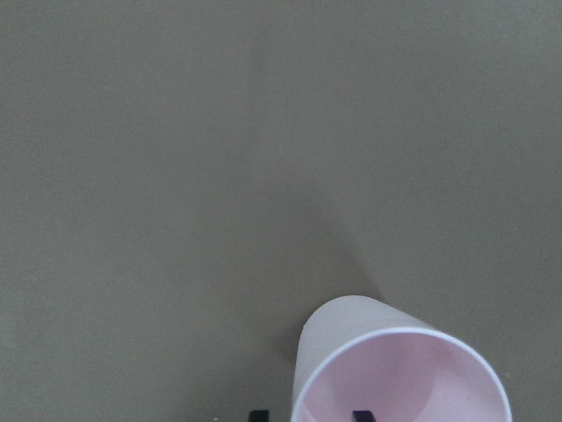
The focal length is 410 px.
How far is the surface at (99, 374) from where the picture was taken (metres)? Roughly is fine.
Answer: Around 0.22 metres.
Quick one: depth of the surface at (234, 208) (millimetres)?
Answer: Close to 210 millimetres.
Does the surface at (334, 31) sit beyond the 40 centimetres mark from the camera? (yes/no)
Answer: No.
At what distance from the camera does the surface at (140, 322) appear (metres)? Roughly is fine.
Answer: I'd estimate 0.21 metres.
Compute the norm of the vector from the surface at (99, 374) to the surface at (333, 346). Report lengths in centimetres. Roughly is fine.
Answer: Looks like 13 centimetres.
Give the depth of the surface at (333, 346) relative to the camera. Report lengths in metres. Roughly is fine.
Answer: Close to 0.18 metres.
